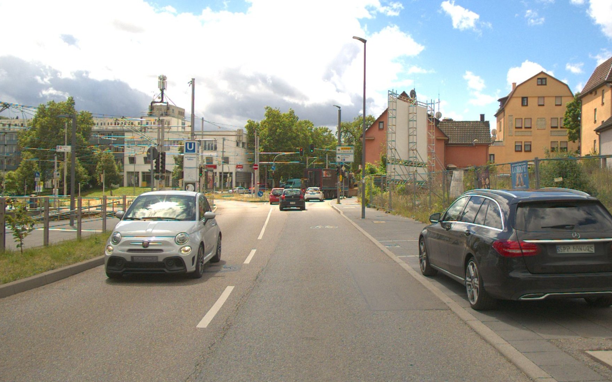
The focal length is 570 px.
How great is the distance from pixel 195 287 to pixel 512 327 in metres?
5.31

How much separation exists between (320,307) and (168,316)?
1914 millimetres

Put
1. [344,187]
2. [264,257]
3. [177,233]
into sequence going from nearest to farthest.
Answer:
1. [177,233]
2. [264,257]
3. [344,187]

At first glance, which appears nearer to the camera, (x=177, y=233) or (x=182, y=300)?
(x=182, y=300)

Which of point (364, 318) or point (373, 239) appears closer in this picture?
point (364, 318)

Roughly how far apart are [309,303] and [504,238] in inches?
108

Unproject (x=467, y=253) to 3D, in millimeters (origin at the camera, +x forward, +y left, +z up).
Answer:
(7441, -2131, -786)

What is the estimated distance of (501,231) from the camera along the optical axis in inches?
256

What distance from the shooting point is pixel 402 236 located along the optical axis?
17.8 meters

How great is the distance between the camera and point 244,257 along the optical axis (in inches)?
536

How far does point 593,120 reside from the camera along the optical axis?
62.4 meters

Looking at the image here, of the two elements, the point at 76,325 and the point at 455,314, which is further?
the point at 455,314

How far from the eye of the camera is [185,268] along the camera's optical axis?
9.94 meters

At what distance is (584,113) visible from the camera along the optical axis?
66161 mm

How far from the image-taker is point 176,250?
32.2 ft

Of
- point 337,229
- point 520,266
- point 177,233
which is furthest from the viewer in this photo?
point 337,229

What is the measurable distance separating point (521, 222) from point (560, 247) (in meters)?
0.52

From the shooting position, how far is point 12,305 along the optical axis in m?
7.65

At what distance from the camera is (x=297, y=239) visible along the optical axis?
18320 millimetres

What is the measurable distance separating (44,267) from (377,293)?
6.11 m

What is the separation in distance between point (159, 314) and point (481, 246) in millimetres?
4024

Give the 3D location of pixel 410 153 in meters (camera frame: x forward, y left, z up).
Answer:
(40.89, -7.59, 2.57)

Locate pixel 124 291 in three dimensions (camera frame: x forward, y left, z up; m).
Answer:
(8.91, 2.81, -1.48)
